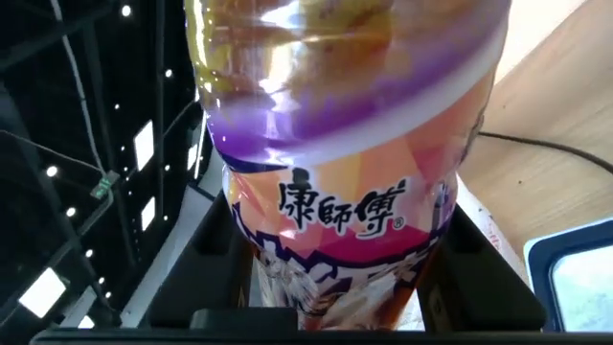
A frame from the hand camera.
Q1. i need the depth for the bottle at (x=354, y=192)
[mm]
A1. 64 millimeters

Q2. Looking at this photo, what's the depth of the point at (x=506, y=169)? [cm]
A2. 37.1 centimeters

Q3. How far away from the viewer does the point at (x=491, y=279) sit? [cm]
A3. 7.4 centimeters

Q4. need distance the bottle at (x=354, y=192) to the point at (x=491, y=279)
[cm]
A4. 4.1 centimeters

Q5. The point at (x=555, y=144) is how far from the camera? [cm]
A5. 31.4 centimeters

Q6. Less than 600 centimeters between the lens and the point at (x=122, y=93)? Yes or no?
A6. yes

